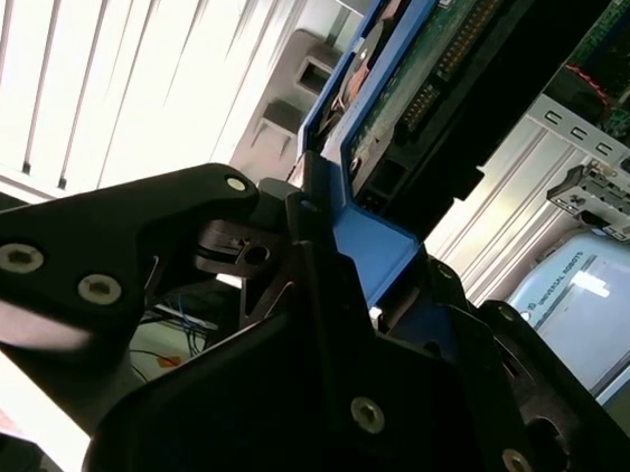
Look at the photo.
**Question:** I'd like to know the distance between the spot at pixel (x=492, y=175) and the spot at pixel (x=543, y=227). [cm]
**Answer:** 9.8 cm

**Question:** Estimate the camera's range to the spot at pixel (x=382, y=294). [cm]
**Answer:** 13.0 cm

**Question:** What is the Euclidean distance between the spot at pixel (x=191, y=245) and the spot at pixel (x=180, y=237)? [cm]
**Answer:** 0.8 cm

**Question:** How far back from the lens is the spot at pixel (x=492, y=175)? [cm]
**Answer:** 48.0 cm

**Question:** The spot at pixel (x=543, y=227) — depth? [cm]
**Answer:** 51.2 cm

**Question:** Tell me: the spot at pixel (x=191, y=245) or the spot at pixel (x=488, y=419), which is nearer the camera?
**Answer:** The spot at pixel (x=488, y=419)

